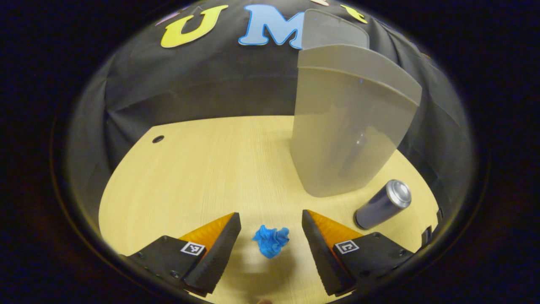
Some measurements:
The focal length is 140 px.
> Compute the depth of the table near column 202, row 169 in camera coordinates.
29.3 cm
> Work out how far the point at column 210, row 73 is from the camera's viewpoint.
36.0 cm
